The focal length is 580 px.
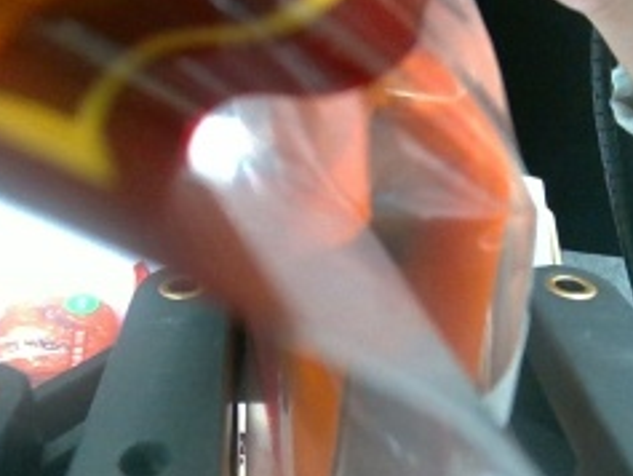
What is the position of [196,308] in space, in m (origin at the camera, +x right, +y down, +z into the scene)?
(-0.015, 0.009, 0.075)

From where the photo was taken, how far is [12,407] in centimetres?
6.1

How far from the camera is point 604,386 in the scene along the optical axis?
0.06 metres

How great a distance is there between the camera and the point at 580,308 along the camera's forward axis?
75mm

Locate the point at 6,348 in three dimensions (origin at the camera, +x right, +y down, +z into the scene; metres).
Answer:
(-0.156, 0.056, 0.291)

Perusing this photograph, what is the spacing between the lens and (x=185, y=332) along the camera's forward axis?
7.0 cm

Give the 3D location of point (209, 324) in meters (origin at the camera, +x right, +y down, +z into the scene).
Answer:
(-0.013, 0.011, 0.072)

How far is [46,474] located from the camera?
0.06 m

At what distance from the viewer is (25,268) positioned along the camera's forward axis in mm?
361

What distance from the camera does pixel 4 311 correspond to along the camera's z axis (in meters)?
0.32

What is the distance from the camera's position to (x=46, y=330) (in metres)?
0.30

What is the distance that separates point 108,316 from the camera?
0.32 meters

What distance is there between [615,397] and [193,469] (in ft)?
0.14
